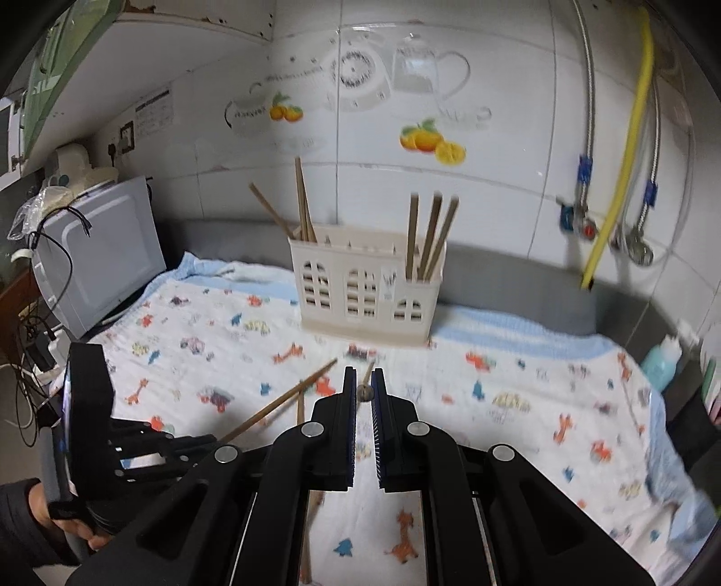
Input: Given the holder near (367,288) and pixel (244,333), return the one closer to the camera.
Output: The holder near (367,288).
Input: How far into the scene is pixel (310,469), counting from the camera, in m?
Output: 0.066 meters.
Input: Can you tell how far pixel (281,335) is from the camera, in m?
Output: 0.401 meters.
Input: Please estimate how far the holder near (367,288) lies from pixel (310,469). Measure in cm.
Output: 28.5 centimeters.
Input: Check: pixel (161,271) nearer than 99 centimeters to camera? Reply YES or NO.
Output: YES.
